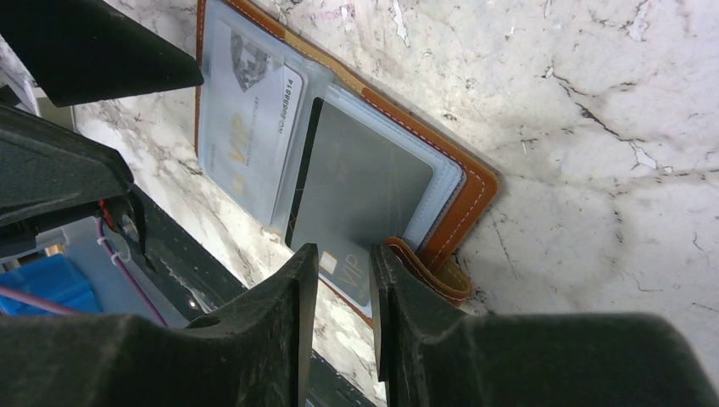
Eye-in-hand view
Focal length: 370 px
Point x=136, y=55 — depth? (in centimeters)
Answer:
Roughly 16 cm
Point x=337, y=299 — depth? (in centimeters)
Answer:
Roughly 20 cm
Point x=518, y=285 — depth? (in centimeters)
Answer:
Roughly 13 cm
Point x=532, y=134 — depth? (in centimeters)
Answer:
Roughly 11 cm
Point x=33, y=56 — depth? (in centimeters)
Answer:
Roughly 16 cm
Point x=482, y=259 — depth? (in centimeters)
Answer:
Roughly 13 cm
